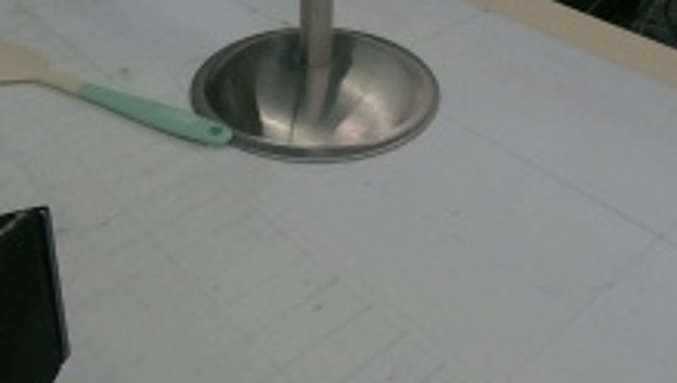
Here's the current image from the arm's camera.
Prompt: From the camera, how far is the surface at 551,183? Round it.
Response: 34 centimeters or so.

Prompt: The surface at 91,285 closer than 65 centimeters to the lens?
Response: Yes

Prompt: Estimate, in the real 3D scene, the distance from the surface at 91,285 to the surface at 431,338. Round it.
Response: roughly 14 centimeters

